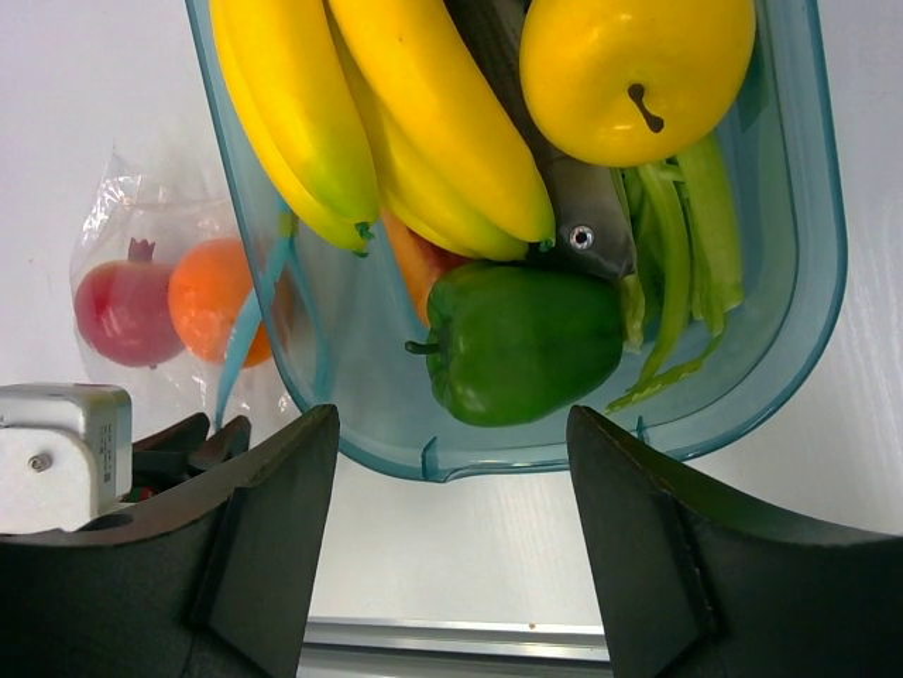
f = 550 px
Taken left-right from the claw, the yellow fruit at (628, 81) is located 2.4 inches to the right.
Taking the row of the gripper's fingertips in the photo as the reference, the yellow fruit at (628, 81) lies above it.
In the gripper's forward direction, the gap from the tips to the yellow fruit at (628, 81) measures 4.1 inches.
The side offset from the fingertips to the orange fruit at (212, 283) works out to 5.7 inches to the left.
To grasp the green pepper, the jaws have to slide right.
